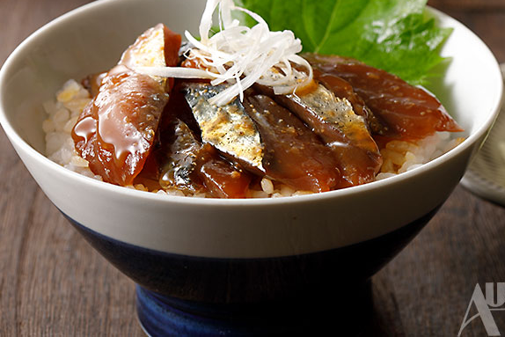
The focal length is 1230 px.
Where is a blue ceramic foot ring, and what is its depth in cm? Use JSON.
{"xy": [254, 315], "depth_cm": 29.4}
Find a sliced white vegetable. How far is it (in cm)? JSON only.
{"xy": [242, 53], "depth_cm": 30.7}
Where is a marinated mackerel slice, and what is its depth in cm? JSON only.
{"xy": [127, 109], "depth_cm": 29.3}
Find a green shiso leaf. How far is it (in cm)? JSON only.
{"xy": [350, 8], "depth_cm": 36.7}
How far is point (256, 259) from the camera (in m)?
0.271
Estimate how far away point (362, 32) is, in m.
0.364
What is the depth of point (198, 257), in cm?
27.1
